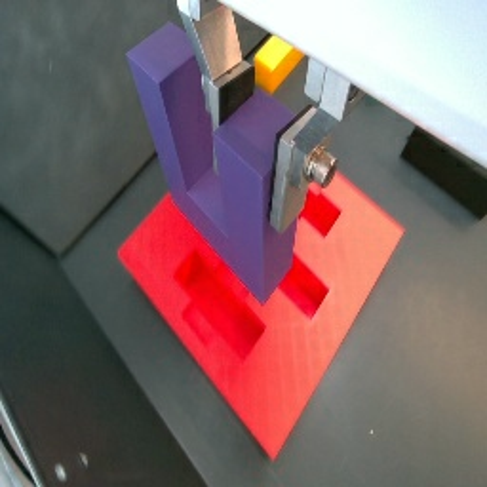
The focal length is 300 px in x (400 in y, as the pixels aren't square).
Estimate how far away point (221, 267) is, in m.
0.331
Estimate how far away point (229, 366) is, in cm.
29.0
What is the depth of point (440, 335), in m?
0.342
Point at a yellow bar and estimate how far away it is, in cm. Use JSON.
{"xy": [274, 61], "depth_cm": 45.0}
